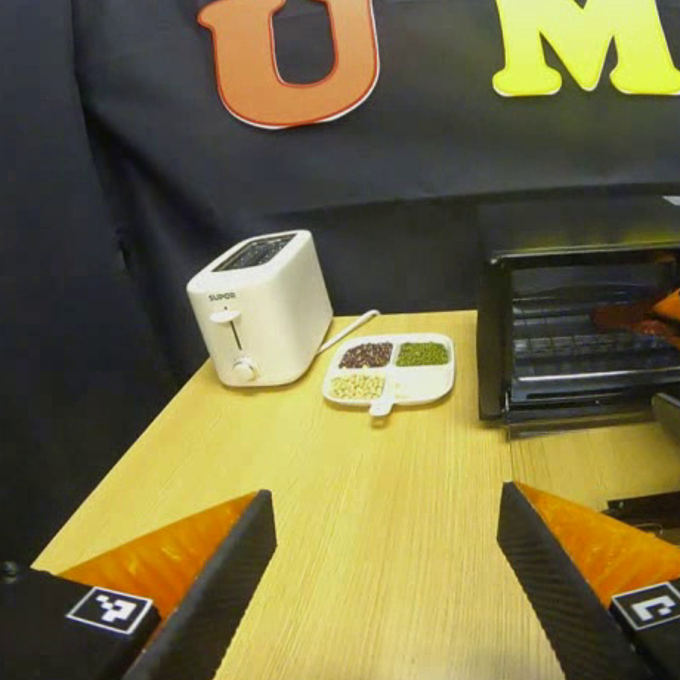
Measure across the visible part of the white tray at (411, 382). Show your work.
Physical size ≈ 14.9 cm
Edge pixels: (325, 375), (453, 375)
Apparent size = 453 − 325 = 128 px
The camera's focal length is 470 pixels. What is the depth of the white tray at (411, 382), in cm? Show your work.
Distance from the camera = focal length × physical size ÷ apparent size = 470 × 14.9 ÷ 128 = 54.7 cm
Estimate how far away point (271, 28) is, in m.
0.60
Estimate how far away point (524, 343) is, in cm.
49.7
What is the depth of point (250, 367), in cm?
52.9
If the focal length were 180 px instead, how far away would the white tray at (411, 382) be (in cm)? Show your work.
Distance from the camera = focal length × physical size ÷ apparent size = 180 × 14.9 ÷ 128 = 21.0 cm
